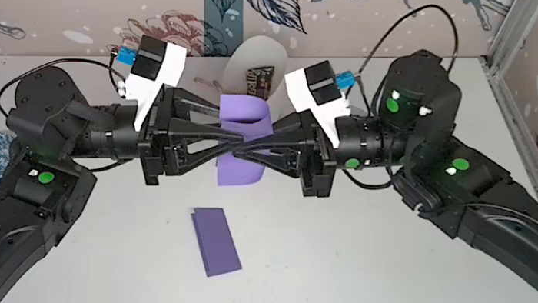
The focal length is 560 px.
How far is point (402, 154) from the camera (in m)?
0.592
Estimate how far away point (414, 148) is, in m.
0.557
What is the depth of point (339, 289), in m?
0.917
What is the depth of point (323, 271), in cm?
94.0
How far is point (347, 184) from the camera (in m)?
0.664
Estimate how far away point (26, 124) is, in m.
0.513
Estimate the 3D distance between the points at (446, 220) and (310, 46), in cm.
74.1
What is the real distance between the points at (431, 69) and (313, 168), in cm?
15.9
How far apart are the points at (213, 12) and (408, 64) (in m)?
0.691
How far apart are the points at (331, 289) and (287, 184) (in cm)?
38.0
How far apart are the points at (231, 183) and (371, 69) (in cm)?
20.4
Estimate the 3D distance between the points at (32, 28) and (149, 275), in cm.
60.9
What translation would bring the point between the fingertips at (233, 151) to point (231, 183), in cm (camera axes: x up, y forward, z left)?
-3.9, 2.5, 0.0
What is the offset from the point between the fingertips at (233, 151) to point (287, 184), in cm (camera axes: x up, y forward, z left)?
-3.7, 0.4, -6.0
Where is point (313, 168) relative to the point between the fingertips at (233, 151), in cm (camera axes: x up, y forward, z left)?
-1.9, -0.8, -8.8
